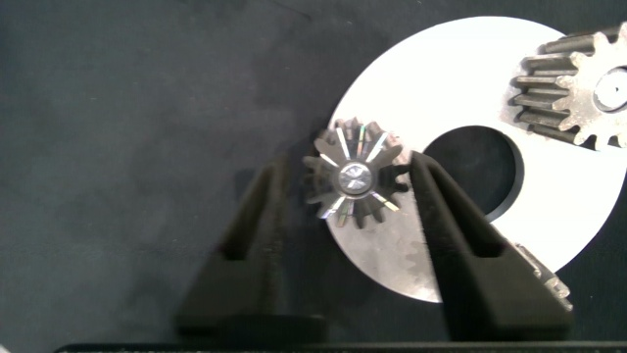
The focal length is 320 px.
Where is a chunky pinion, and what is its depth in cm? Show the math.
Pixel: (578, 88)
Edge pixels: (567, 36), (567, 141)
Apparent span = 141 - 36 = 105 px
Physical span ~ 3.7 cm
Distance = focal length * physical span / apparent span = 320 * 3.7 / 105 = 11.3 cm
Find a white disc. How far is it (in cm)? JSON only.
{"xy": [460, 88], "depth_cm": 13.6}
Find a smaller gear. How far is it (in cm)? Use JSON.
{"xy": [354, 176], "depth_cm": 12.8}
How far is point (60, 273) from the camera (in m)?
0.19
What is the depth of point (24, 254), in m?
0.19
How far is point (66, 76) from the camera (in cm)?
15.6
